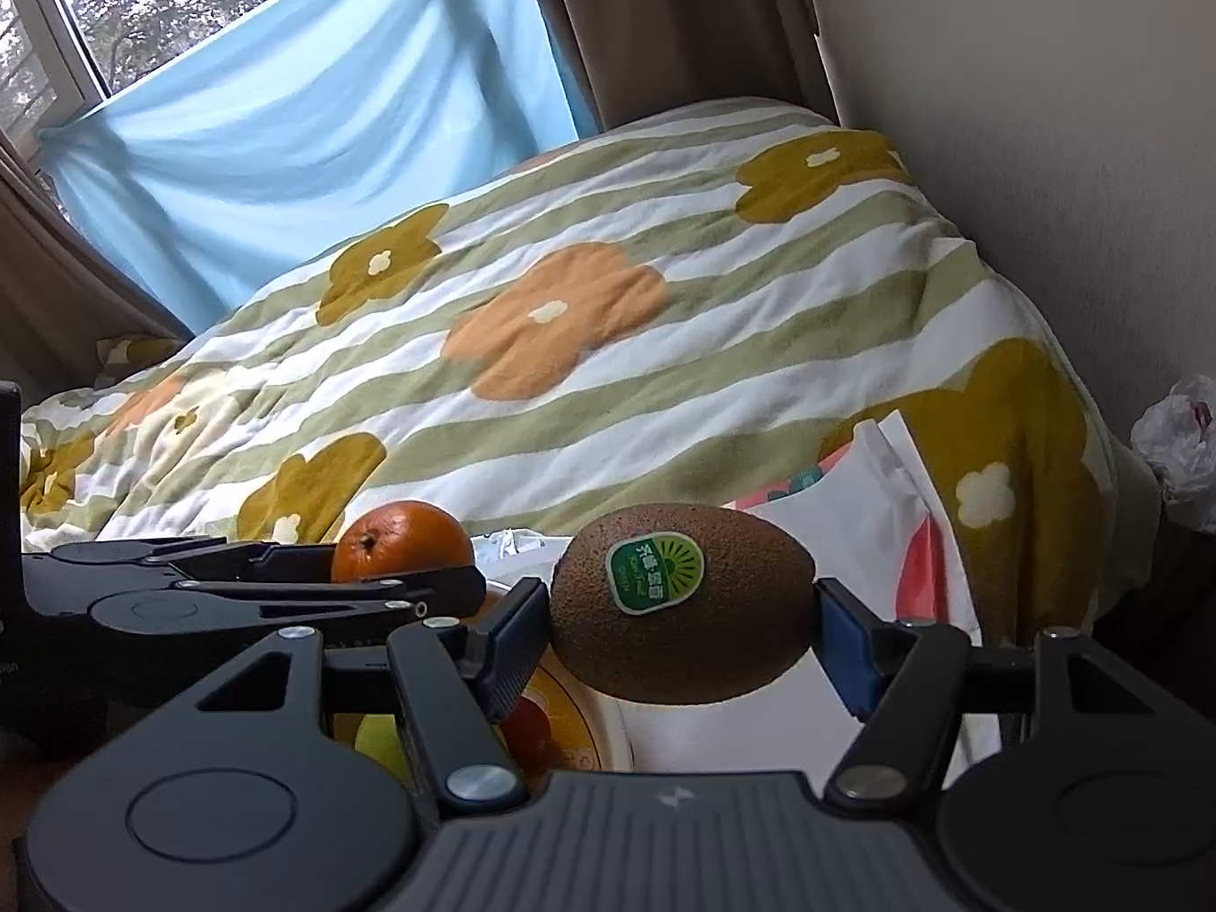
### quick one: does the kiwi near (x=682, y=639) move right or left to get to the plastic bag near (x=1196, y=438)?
right

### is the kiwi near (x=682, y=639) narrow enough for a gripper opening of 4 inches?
yes

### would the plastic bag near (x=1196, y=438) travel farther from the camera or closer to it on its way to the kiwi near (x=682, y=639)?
closer

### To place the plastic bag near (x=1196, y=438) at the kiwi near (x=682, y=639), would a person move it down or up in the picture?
down

